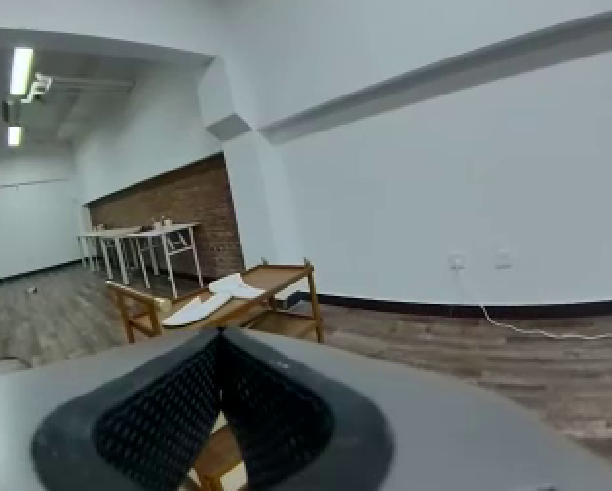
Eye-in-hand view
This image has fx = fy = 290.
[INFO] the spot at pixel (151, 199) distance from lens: 3.7 meters.
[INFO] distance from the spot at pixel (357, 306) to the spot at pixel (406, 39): 1.8 meters.
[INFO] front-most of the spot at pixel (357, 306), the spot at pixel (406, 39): The spot at pixel (406, 39).
